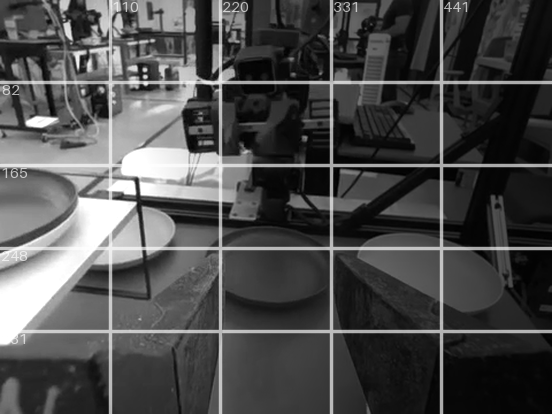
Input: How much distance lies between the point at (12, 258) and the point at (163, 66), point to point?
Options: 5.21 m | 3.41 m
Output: 5.21 m
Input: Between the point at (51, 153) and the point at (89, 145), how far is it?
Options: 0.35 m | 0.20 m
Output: 0.35 m
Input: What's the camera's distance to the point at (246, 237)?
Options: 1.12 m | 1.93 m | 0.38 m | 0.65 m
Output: 0.65 m
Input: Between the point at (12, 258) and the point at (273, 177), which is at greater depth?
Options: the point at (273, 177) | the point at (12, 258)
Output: the point at (273, 177)
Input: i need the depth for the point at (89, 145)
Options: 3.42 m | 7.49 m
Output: 3.42 m
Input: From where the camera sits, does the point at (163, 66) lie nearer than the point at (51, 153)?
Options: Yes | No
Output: No
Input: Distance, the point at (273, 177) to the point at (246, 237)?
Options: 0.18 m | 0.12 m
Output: 0.12 m
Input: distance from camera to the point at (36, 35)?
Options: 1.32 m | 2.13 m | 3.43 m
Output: 3.43 m
